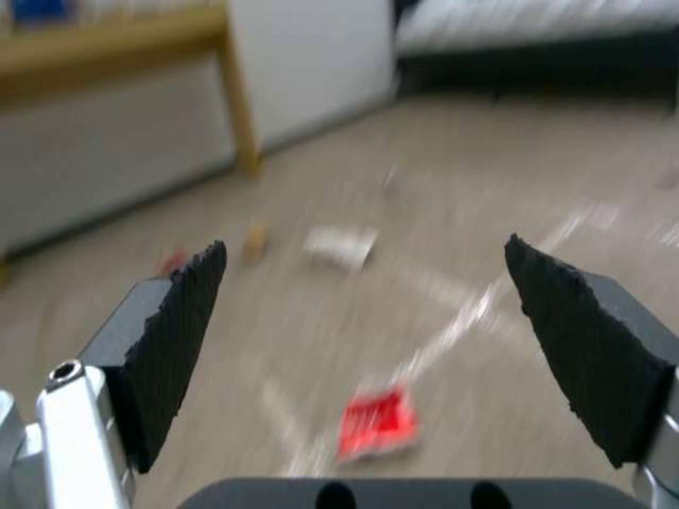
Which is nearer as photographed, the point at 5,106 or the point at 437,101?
the point at 5,106

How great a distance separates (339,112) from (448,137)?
1048 mm

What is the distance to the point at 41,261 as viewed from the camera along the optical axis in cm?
182.1

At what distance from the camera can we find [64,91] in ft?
6.054

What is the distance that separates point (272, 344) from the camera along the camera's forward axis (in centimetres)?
99.2

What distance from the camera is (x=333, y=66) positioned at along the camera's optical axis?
9.024ft

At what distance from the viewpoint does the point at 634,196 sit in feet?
4.015

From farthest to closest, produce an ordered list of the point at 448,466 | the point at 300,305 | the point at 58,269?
the point at 58,269, the point at 300,305, the point at 448,466

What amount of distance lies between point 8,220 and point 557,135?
9.722 feet

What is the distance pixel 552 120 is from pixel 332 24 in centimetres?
165.3

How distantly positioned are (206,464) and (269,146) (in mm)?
2084

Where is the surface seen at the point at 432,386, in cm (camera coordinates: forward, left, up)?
(78.3, -21.1, -22.6)

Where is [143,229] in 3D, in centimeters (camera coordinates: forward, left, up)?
(189.8, 108.8, 10.5)

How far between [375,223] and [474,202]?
0.413 meters

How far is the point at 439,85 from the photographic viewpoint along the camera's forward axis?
314.5 cm

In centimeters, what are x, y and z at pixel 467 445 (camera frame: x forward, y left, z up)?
(66.6, -24.8, -27.8)

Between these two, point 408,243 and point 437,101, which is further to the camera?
point 437,101

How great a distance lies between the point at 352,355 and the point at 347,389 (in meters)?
0.092

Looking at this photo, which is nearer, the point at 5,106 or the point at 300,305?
the point at 300,305

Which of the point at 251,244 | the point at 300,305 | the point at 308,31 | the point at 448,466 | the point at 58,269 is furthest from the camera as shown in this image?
the point at 308,31

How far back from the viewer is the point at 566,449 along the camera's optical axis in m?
0.622

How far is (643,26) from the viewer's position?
5.567ft

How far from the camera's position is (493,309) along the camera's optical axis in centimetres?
92.9
